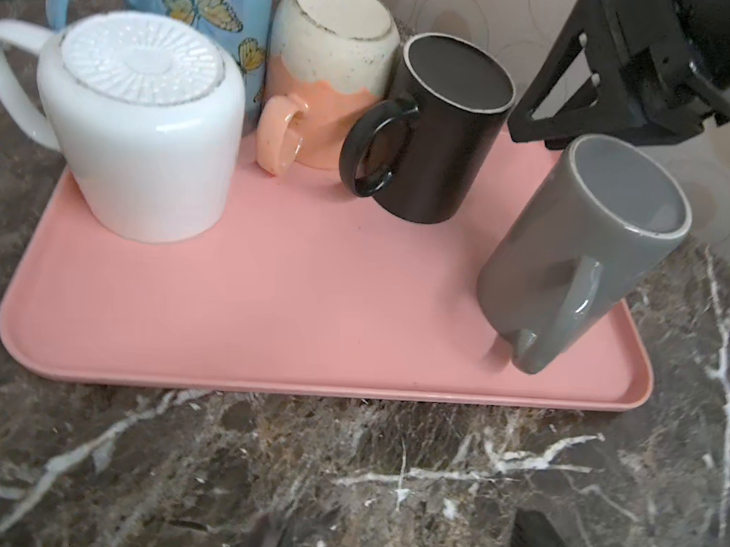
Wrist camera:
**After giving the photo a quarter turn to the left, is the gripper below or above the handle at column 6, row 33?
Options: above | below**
above

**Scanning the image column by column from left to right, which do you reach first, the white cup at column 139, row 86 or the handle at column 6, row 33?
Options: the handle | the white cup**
the handle

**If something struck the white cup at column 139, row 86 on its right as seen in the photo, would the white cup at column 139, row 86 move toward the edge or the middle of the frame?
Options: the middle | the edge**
the edge

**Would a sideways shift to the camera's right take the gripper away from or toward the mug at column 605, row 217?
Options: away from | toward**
toward

